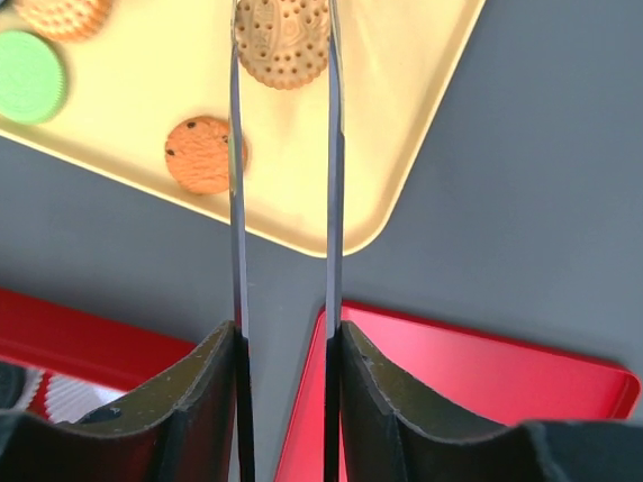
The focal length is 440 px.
Q: Quick one: left or right to line the gripper up with the yellow tray at (151, 72)?
A: Left
Q: Across the image, toward the orange chip cookie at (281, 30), which way does the yellow tray at (151, 72) need to go? Left or right?
A: Right
